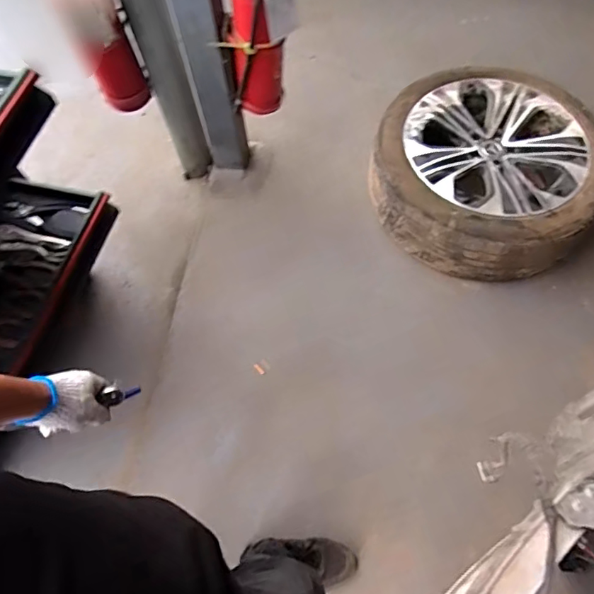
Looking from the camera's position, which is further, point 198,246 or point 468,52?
point 468,52

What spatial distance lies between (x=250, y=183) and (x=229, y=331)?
1.648ft

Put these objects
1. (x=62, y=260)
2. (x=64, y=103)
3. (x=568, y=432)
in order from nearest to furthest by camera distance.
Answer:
(x=568, y=432) < (x=62, y=260) < (x=64, y=103)

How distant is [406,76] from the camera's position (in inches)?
74.16

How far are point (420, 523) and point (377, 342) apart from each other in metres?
0.518

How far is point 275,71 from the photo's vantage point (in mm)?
1222

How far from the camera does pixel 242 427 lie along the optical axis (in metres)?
1.322

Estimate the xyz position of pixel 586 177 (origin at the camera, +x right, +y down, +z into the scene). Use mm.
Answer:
(769, -319, 1319)

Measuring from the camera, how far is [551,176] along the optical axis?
4.519ft

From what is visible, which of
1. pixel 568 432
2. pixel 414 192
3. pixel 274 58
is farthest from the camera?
pixel 414 192

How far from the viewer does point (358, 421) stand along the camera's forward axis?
4.298ft

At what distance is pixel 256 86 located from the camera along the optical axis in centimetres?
125.2

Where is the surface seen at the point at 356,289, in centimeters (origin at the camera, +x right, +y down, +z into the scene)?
(18.3, -2.5, 155.7)

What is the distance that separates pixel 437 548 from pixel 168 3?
4.612 ft

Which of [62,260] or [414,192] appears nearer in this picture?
[62,260]

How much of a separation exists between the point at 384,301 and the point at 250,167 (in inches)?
24.14

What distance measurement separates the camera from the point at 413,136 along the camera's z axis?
1.403 m

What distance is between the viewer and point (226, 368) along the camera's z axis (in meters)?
1.408

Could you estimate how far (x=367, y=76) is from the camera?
185.9 cm

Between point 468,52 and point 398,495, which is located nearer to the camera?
point 398,495

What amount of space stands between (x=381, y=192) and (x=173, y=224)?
67.0 centimetres

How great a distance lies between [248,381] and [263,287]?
30.0cm

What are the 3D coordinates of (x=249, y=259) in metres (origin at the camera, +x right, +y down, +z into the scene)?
(-0.148, -0.120, 1.572)
